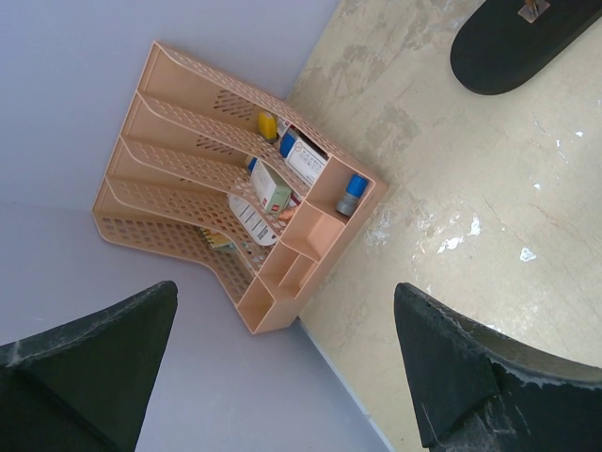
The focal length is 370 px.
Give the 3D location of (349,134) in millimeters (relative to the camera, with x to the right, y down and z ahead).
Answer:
(76, -165, 636)

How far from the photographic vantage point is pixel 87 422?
8.7cm

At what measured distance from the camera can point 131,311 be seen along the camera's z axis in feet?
0.36

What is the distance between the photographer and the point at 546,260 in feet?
1.43

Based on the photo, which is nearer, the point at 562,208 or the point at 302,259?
the point at 562,208

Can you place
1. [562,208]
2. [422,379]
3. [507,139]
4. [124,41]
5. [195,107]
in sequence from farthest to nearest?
[195,107] > [124,41] > [507,139] > [562,208] > [422,379]

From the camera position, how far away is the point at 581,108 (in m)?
0.42

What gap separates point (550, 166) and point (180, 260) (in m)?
0.61

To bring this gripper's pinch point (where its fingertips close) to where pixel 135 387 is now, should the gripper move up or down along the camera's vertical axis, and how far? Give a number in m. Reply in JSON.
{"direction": "down", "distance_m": 0.024}

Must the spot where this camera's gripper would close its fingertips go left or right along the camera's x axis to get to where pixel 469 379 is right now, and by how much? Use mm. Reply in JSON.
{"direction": "right", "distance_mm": 45}

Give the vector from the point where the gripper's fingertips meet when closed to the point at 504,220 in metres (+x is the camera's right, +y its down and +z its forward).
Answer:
(0.264, -0.036, 0.319)

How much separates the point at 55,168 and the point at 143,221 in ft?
0.59

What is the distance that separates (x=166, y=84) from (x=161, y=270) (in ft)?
1.04

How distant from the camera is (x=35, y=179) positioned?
581mm

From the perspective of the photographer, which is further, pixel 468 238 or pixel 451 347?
pixel 468 238

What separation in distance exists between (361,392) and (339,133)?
439 mm

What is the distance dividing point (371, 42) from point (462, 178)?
0.956 ft

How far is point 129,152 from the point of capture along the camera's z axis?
1.897 feet

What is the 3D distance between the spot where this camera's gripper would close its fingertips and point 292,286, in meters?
0.51

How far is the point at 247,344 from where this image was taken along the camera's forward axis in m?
0.62

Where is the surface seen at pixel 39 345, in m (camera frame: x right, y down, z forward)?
(-0.059, 0.026, 0.080)

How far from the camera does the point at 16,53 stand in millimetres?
475

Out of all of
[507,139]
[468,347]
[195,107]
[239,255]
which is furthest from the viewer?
[239,255]

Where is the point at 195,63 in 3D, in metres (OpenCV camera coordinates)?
(-0.174, -0.260, 0.572)

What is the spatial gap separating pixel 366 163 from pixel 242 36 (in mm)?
307

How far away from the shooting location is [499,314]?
18.25 inches

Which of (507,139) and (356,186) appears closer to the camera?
(507,139)
